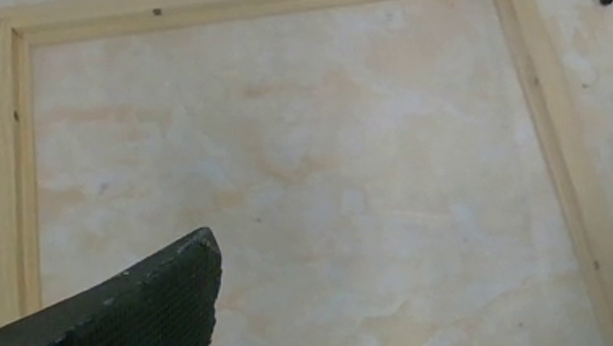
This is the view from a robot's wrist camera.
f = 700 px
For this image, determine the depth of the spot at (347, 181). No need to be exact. Roughly 0.42 m.
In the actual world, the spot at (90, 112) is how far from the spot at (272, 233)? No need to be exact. ~0.13 m
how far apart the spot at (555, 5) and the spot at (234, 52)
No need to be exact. The distance is about 0.22 m.
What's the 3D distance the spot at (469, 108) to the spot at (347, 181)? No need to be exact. That's roughly 0.09 m.
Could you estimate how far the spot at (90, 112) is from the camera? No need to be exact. The camera is 0.44 m from the spot at (90, 112).
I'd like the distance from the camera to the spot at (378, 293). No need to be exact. The depth is 0.39 m.
